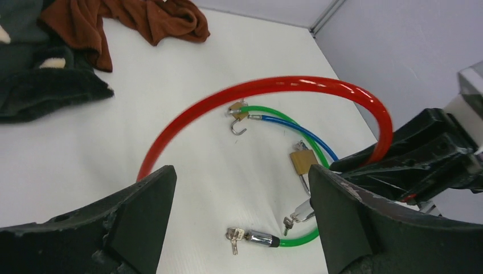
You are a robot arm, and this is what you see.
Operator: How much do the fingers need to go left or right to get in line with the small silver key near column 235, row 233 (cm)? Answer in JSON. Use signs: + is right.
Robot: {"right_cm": -1.4}
